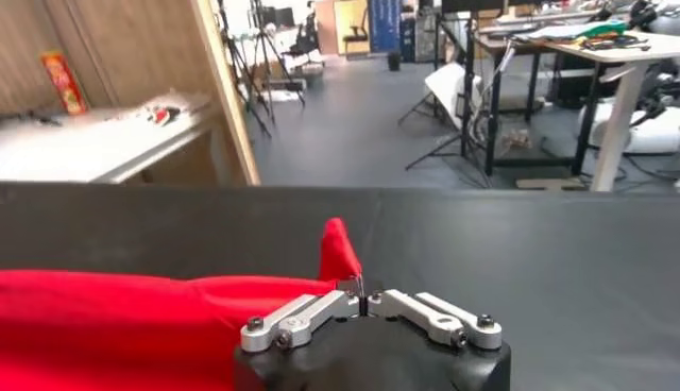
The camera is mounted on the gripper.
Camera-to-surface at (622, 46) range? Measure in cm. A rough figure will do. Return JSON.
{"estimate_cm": 115}
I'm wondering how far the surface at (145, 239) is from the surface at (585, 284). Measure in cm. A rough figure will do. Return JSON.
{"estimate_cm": 50}
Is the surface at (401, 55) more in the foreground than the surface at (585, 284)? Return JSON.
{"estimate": false}
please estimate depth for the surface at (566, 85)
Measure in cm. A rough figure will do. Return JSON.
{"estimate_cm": 313}
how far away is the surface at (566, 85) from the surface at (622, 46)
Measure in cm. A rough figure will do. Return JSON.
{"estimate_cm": 233}
